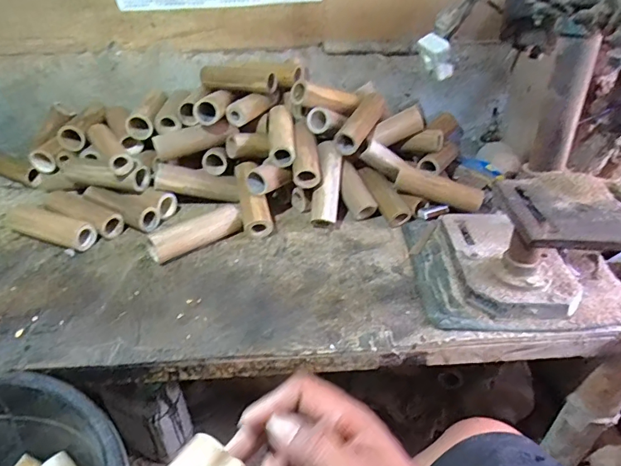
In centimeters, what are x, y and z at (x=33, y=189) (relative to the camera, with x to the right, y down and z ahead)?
(-66.1, -10.3, 105.7)

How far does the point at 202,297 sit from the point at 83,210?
0.341m

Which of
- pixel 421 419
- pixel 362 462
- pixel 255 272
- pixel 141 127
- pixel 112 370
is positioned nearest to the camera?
pixel 362 462

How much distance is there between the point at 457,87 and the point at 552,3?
0.638 metres

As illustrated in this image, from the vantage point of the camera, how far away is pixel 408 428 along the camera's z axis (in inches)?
41.74

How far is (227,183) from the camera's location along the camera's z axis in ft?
3.131

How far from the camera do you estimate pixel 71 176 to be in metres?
0.973

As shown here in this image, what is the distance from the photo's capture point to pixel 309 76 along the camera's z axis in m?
1.126

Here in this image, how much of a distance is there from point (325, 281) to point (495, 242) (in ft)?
1.036

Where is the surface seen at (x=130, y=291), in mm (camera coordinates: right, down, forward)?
(-312, 102, 767)

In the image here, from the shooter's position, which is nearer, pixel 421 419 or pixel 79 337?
pixel 79 337

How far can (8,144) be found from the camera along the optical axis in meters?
1.152

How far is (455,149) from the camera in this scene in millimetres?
1117

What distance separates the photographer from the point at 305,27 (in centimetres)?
107.1

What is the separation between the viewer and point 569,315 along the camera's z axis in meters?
0.678

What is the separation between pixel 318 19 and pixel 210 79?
0.961 ft

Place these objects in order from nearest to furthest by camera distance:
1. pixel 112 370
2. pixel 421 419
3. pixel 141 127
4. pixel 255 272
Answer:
pixel 112 370 → pixel 255 272 → pixel 141 127 → pixel 421 419

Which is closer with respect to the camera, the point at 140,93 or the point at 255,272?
the point at 255,272

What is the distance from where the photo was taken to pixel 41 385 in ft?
1.970

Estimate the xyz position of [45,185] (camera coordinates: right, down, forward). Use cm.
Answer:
(-61.7, -11.1, 103.3)

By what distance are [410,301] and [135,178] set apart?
604mm

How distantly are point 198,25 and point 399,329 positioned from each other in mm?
839

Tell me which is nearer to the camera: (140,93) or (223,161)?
(223,161)
